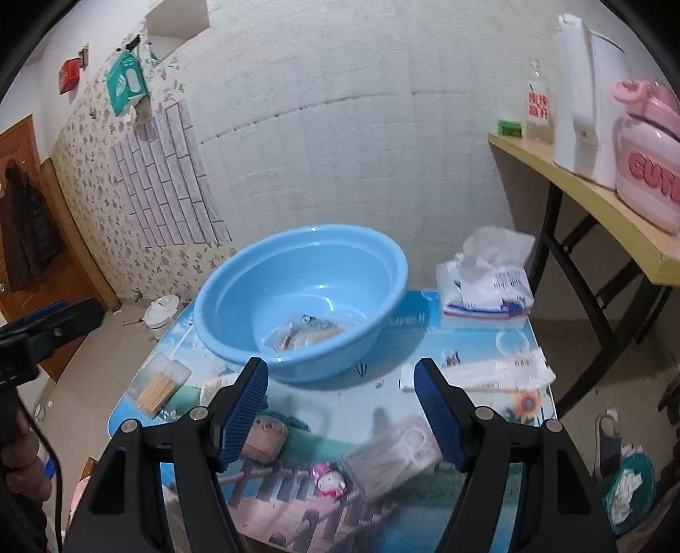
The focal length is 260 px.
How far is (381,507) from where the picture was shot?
0.534ft

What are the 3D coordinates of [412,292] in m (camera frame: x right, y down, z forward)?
(0.107, 0.000, 0.380)

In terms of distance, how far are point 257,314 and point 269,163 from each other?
1.778 ft

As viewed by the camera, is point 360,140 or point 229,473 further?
point 360,140

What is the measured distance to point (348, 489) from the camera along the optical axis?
0.596 feet

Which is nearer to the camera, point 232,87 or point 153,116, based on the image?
point 232,87

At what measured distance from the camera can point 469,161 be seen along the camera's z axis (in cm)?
56.1

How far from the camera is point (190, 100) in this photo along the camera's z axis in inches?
22.58

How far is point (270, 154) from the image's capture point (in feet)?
2.223

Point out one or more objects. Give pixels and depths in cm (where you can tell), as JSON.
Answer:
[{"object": "pink jug", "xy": [646, 158]}, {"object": "long white wrapper", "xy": [480, 374], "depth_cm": 23.5}, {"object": "tissue pack", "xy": [485, 285], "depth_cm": 29.1}, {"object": "blue basin", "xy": [221, 315], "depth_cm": 30.4}, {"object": "small brown block", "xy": [266, 438], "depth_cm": 20.7}]

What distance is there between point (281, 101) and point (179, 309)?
40.19 inches

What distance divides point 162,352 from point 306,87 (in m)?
0.695

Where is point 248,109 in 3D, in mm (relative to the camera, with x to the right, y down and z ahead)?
(-270, -534, 587)

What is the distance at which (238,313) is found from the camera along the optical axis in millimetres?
341

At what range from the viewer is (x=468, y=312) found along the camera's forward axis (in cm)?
28.4

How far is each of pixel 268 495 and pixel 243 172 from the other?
83.4 centimetres

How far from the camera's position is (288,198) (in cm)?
76.7

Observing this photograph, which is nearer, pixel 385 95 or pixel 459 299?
pixel 459 299
